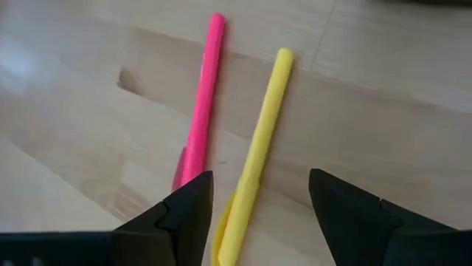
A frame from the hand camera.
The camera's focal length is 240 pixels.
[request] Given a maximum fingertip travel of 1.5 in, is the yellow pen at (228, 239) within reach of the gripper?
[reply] No
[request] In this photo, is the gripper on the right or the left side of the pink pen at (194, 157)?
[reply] right
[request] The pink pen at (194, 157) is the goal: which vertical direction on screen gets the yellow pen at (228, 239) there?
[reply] up
